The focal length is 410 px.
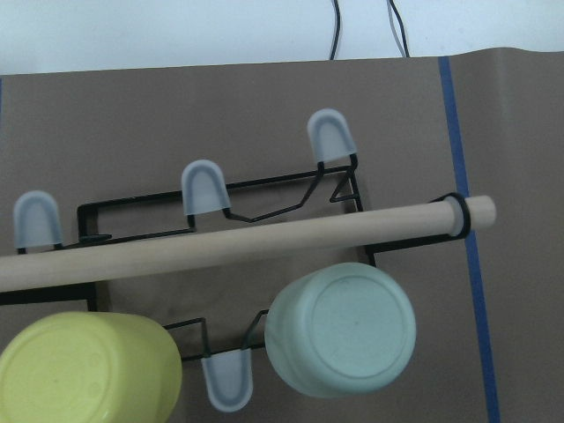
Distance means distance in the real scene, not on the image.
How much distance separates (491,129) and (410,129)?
7.5 cm

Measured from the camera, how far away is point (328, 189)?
1.169 feet

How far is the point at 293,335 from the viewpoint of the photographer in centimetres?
19.2

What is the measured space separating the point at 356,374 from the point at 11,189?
1.042 feet

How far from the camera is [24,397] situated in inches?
6.55

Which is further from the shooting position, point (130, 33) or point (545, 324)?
point (130, 33)

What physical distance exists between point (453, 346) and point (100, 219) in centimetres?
31.3

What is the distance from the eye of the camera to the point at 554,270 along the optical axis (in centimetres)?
35.6

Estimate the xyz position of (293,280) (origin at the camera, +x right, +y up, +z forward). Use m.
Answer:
(0.009, -0.056, 0.340)

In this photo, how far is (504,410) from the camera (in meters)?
0.336

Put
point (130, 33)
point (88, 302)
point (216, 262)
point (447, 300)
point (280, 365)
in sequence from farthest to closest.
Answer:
point (130, 33) → point (447, 300) → point (88, 302) → point (280, 365) → point (216, 262)

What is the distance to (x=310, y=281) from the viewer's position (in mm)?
196

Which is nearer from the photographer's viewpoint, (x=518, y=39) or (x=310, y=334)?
(x=310, y=334)

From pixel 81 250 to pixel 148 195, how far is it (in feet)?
0.597

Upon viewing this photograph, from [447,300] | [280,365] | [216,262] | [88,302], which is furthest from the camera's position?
[447,300]

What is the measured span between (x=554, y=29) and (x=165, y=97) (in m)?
0.487

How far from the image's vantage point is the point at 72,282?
0.165 metres

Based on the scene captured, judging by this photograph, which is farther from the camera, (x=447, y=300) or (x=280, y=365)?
(x=447, y=300)

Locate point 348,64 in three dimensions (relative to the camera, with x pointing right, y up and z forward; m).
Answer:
(0.061, 0.136, 0.375)

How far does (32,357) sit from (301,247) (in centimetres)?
12.3

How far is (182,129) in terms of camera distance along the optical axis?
35.7cm

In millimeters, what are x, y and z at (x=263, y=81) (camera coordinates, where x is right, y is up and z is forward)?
(-16, 119, 368)

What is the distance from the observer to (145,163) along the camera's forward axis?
351 mm
